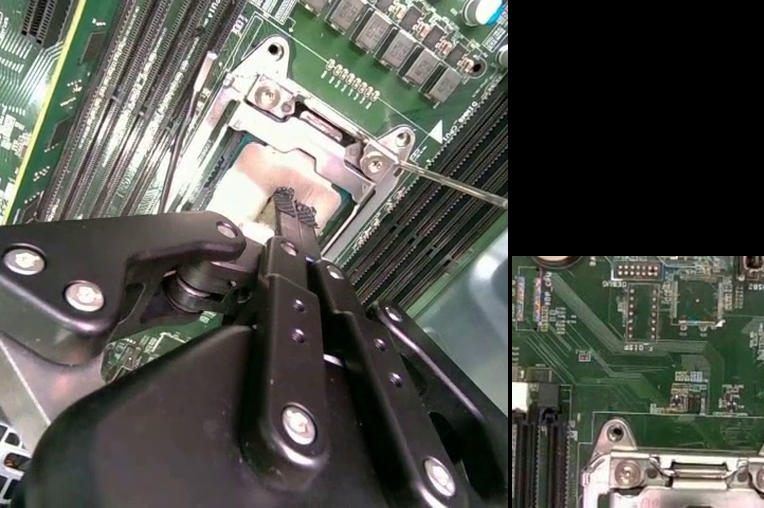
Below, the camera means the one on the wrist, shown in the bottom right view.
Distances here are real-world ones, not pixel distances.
**How far from point <670, 264> is point <621, 268>? Use a full sentence.**
The distance of point <621, 268> from point <670, 264> is about 0.7 inches.

**Give the 3D distance separating the socket @ <692, 469> and the motherboard @ <673, 351>. Use a full sentence.**
The distance separating the socket @ <692, 469> and the motherboard @ <673, 351> is roughly 1.6 inches.

**what depth is the motherboard @ <673, 351> at
Use a full sentence.**
By my estimate, the motherboard @ <673, 351> is 6.8 inches from the camera.

**So how far away from us is the socket @ <692, 469> in this picture? Use a full sentence.**
The estimated depth of the socket @ <692, 469> from the camera is 6.5 inches.

**Tell me if point <762, 468> is beyond 14 inches from the camera. (yes/no)**
No

**How far is point <621, 268> from where the picture was taken? Use a full sentence.**
The range from the camera to point <621, 268> is 6.8 inches.

